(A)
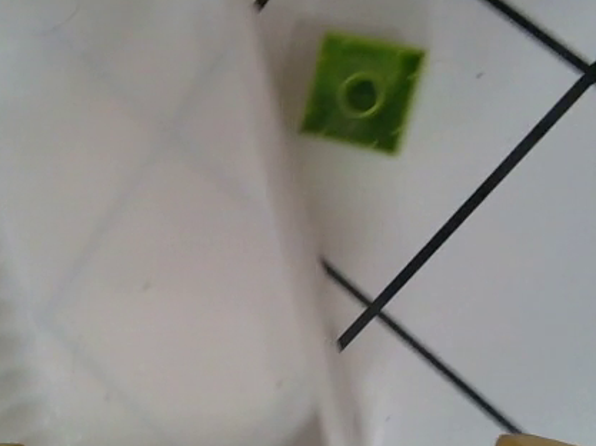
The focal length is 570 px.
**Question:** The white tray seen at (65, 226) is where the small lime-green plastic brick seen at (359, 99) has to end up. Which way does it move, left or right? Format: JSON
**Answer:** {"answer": "left"}

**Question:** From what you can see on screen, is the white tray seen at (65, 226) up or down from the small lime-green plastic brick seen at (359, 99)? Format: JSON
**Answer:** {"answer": "down"}

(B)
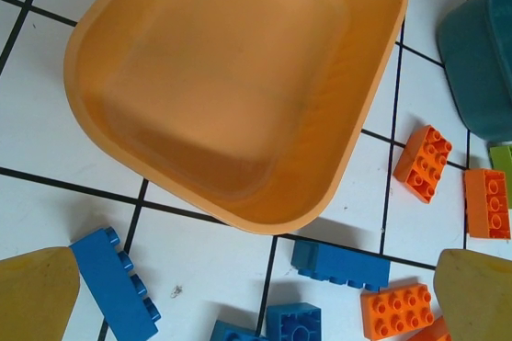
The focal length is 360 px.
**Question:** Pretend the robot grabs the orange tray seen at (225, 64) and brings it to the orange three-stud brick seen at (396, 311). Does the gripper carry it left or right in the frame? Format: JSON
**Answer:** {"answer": "right"}

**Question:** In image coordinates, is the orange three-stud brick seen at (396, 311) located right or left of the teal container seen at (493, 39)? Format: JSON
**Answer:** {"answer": "left"}

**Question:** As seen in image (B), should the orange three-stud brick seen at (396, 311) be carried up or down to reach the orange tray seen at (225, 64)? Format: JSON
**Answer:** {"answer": "up"}

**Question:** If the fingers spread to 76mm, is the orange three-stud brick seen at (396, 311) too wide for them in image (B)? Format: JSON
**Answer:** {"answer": false}

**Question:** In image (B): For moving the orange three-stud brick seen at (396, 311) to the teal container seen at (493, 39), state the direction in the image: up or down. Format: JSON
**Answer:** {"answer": "up"}

